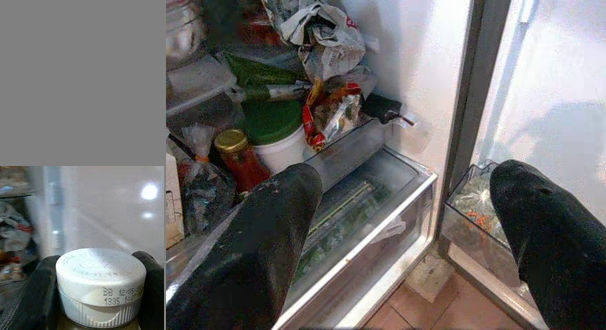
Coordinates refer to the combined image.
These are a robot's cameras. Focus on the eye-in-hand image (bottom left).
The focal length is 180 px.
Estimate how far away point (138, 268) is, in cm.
6.9
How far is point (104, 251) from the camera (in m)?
0.086
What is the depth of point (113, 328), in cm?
6.5
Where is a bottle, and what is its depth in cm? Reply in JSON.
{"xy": [99, 292], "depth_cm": 5.9}
